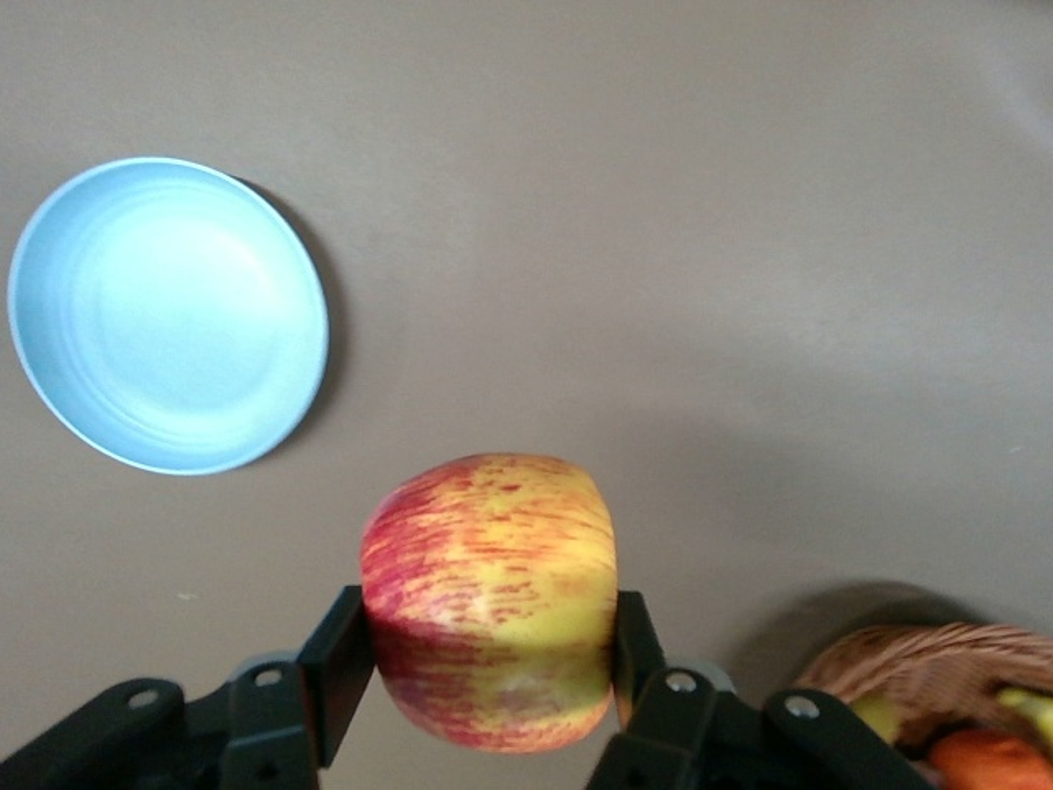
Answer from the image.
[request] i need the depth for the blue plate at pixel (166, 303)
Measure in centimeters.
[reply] It's 41.0 centimeters away.
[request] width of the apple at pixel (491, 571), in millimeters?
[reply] 55 millimeters or so.
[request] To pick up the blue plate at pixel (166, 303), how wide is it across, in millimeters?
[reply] Around 196 millimeters, I'd say.
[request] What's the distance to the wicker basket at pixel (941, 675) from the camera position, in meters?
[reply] 0.429 meters from the camera.
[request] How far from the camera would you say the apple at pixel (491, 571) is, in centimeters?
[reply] Looks like 12.6 centimeters.
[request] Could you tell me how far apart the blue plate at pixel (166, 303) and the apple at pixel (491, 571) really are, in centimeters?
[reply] Around 37.7 centimeters.
